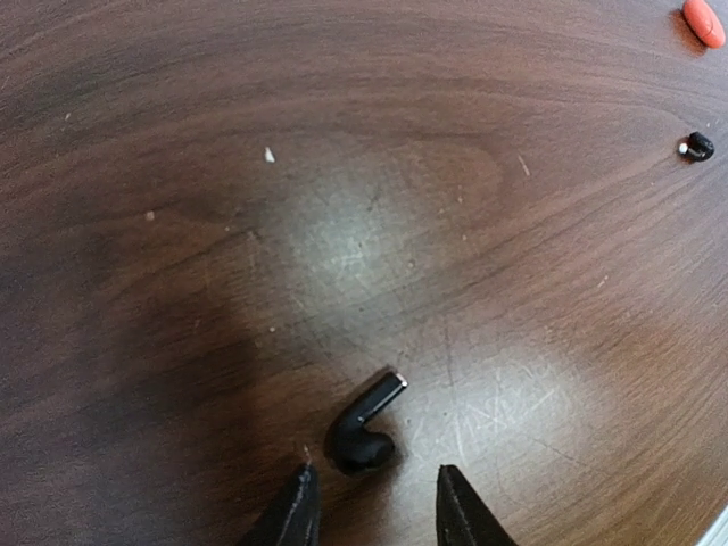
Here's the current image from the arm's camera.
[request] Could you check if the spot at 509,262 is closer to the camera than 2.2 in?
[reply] nope
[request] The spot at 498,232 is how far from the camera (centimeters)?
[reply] 12 cm
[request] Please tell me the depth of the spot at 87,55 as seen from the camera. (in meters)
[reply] 0.09 m
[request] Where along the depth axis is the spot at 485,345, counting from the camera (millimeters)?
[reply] 118 mm
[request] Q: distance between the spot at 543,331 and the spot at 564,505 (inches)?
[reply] 3 in
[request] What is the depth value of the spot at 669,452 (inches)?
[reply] 6 in
